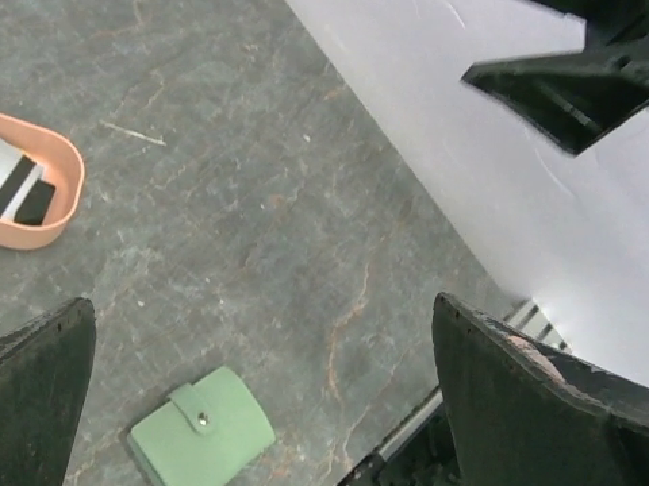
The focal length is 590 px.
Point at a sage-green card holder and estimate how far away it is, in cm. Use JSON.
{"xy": [206, 434], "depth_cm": 45.7}
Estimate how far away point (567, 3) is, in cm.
37.8
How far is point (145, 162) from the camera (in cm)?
58.7
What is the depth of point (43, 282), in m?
0.47
